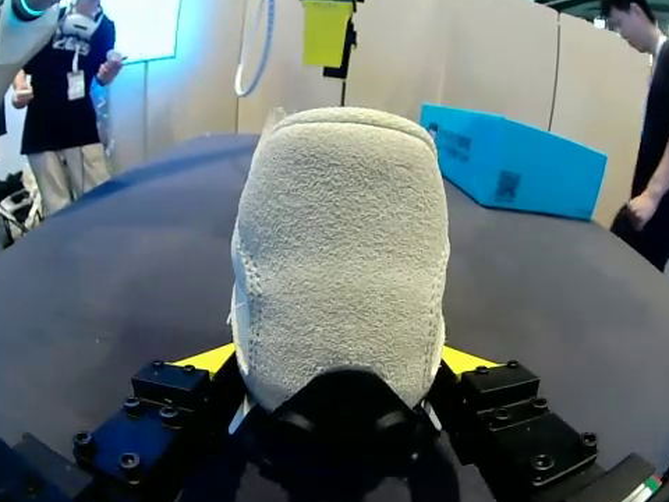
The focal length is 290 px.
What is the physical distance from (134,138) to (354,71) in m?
1.530

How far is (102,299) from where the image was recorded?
0.165 metres

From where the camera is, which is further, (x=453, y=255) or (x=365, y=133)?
(x=453, y=255)

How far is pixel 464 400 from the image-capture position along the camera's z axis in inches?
2.94

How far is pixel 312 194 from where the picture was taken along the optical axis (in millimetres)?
85

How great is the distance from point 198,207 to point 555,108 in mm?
2128

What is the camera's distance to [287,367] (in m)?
0.084

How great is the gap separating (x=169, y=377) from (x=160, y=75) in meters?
2.135

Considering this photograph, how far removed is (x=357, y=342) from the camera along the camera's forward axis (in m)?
0.083

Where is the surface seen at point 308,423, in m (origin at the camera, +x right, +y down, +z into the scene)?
(-0.007, 0.045, 0.067)

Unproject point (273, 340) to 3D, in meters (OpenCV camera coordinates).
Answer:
(-0.018, 0.027, 0.085)

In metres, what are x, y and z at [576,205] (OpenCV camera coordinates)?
(0.454, -0.080, 0.409)

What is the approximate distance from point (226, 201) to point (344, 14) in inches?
10.88

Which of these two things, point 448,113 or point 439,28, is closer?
point 448,113

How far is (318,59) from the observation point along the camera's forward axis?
0.129 meters

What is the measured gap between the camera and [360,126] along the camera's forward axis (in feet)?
0.278

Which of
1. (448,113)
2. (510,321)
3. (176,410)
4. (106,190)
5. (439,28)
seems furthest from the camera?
(439,28)

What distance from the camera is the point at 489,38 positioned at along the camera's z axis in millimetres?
1303

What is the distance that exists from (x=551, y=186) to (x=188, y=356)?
53.6 centimetres

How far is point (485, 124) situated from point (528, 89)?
5.460ft

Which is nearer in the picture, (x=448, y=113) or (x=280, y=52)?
(x=448, y=113)

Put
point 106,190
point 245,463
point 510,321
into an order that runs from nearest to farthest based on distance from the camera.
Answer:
point 245,463, point 510,321, point 106,190

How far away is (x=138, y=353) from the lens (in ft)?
0.440
